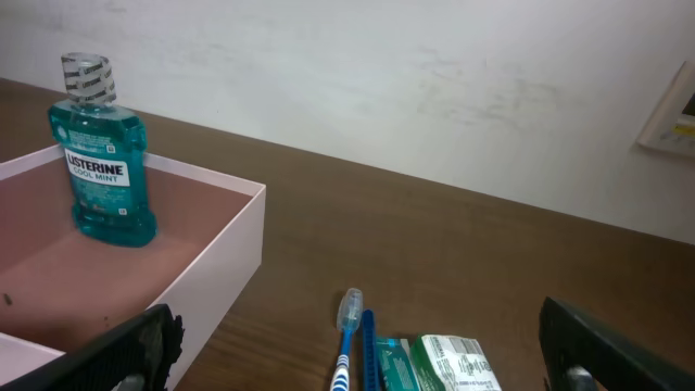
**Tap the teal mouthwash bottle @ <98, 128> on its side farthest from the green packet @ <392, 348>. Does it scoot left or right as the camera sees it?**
right

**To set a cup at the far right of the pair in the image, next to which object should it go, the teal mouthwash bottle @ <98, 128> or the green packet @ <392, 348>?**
the green packet

